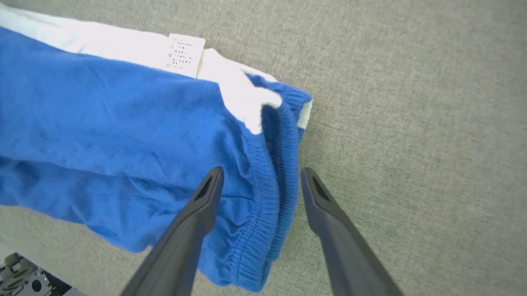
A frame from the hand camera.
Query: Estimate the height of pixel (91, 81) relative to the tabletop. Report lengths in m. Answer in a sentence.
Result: Measured up from the tabletop, pixel (91, 81) is at 0.021m.
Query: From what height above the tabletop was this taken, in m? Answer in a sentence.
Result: The camera is 0.139m above the tabletop.
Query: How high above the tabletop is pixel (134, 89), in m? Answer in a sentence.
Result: Pixel (134, 89) is 0.023m above the tabletop.
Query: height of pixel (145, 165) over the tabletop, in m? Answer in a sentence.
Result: Measured up from the tabletop, pixel (145, 165) is at 0.016m.
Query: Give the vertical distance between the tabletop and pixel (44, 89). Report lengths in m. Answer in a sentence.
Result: Pixel (44, 89) is 0.017m above the tabletop.
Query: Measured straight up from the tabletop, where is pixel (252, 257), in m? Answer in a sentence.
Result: Relative to the tabletop, the height of pixel (252, 257) is 0.032m.
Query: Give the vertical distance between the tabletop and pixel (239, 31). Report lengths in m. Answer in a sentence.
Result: Measured up from the tabletop, pixel (239, 31) is at 0.000m.
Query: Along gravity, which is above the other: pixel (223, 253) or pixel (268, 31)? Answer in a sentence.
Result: The one that's higher is pixel (223, 253).
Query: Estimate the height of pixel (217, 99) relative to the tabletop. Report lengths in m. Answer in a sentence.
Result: Relative to the tabletop, the height of pixel (217, 99) is 0.022m.
